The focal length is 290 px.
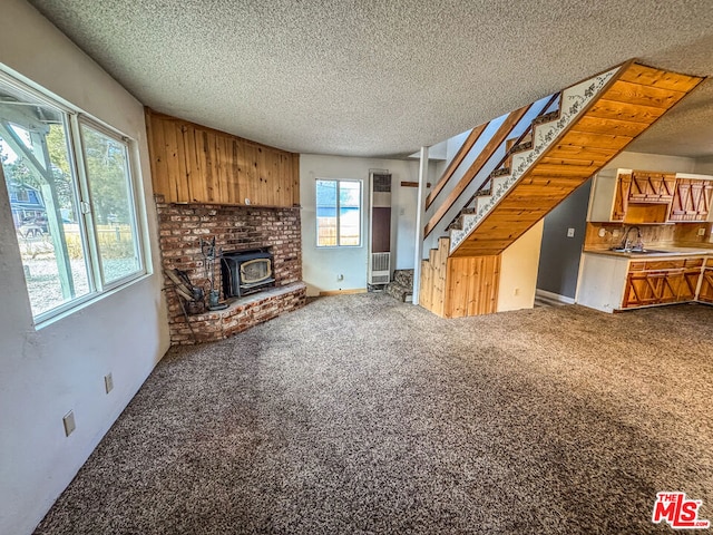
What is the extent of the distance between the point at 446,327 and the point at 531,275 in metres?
1.74

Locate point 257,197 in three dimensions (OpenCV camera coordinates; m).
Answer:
(-1.36, -0.96, 4.07)

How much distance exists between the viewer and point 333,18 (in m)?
1.46

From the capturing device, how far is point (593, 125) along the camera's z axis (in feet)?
7.53

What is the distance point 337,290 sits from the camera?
533 centimetres

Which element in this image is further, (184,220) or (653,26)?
(184,220)

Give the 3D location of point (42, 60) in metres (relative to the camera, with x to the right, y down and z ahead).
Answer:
(-1.61, -1.06, 1.51)

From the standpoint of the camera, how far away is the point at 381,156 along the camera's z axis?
500 cm

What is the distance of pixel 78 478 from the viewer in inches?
62.2

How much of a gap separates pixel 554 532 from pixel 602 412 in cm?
122

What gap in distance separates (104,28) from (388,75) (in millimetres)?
1632

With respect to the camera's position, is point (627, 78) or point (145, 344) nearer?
point (627, 78)

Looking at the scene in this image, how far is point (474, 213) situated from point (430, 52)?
6.34ft

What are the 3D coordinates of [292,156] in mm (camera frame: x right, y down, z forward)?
(-1004, -1737, 4617)

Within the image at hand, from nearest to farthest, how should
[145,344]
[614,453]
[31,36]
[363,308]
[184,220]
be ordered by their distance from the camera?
[31,36] < [614,453] < [145,344] < [184,220] < [363,308]

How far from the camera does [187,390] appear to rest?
93.2 inches

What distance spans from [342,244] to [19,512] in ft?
14.5

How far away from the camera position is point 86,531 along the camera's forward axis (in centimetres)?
132

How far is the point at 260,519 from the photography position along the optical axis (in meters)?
1.37

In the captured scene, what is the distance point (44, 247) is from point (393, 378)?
8.15 ft

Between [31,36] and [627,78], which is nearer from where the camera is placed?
[31,36]

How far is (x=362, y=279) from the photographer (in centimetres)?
547

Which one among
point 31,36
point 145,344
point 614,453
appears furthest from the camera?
point 145,344
